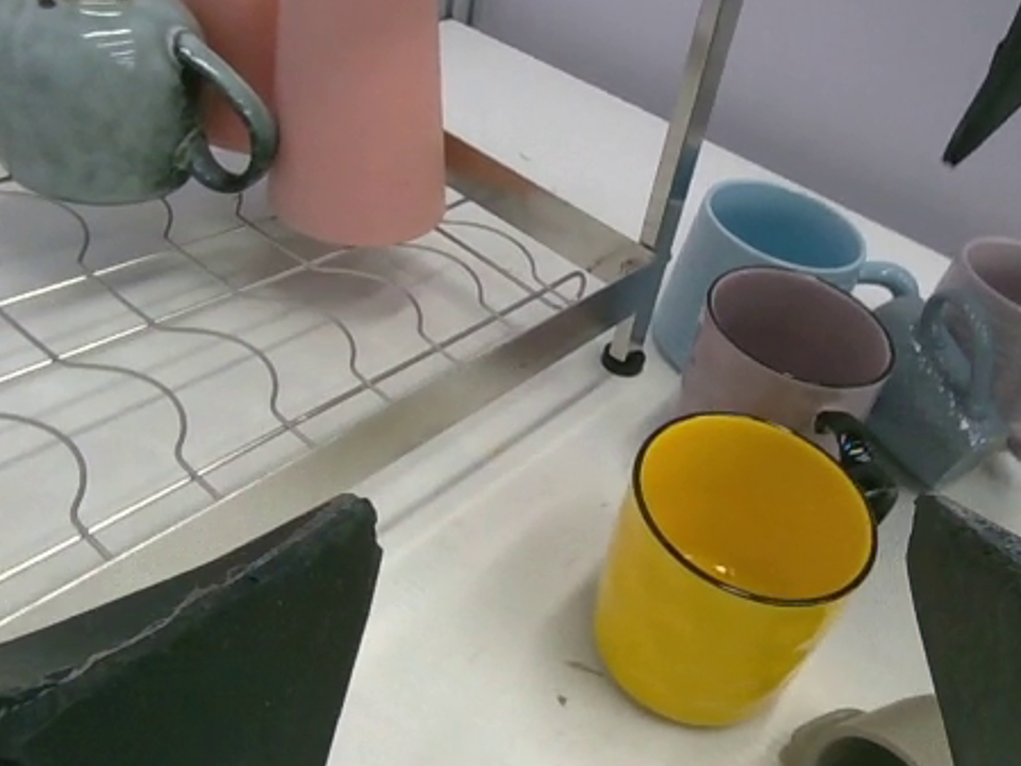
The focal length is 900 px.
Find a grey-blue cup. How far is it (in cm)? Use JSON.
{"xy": [64, 46], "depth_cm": 34.7}
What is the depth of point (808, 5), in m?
0.693
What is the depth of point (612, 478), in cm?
41.9
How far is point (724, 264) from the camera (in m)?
0.452
